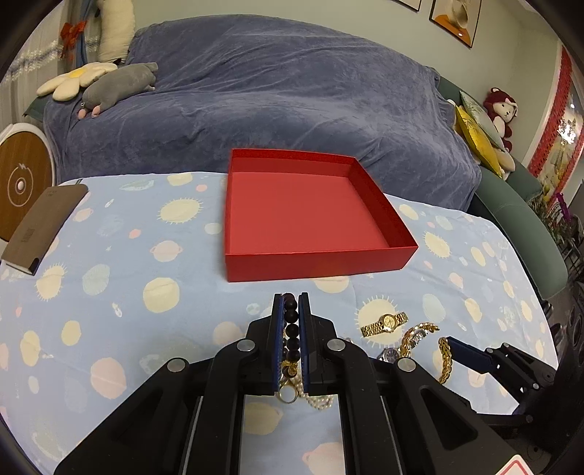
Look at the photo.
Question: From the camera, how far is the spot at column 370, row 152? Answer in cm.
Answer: 79.1 cm

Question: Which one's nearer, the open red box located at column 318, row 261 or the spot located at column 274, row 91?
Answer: The open red box

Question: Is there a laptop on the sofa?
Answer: No, there isn't.

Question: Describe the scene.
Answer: A black gripper reaches over a light blue cloth with pale dots, where watches and other jewelry lie near an empty red box. Behind it is a sofa draped in a dark grey-blue cover, with plush toys on both sides. A picture hangs on the wall at the upper right.

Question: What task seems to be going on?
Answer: Sorting jewelry, probably into a box

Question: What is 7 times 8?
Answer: Seven times eight is 56.

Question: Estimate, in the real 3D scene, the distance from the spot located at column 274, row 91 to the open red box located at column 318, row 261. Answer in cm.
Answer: 96.5 cm

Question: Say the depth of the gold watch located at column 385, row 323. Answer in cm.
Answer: 23.8 cm

